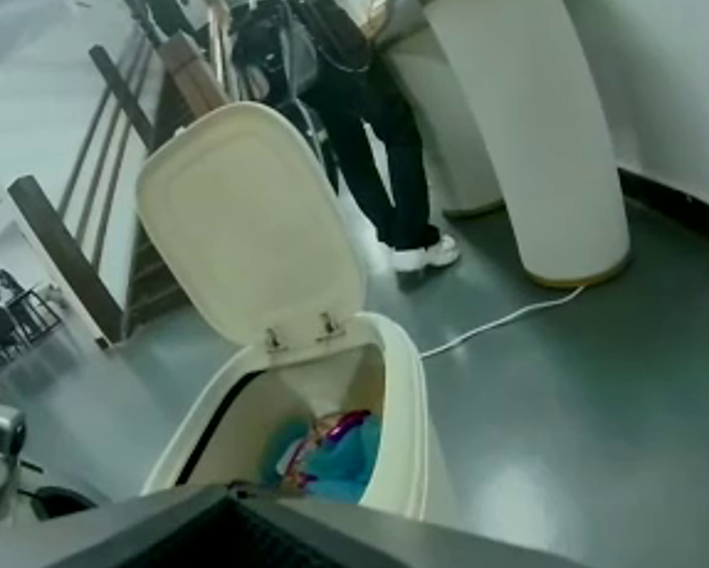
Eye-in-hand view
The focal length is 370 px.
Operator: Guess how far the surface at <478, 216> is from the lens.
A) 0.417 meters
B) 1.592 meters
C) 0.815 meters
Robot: B) 1.592 meters
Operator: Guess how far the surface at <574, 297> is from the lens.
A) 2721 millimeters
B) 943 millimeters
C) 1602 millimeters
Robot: B) 943 millimeters
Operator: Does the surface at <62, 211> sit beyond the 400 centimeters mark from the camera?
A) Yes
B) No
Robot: B) No
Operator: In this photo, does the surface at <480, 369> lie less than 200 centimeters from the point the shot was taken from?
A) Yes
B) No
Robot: A) Yes
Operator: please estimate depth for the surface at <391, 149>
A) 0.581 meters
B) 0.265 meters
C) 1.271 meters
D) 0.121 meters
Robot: C) 1.271 meters
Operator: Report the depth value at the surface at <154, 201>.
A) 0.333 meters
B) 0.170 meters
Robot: A) 0.333 meters
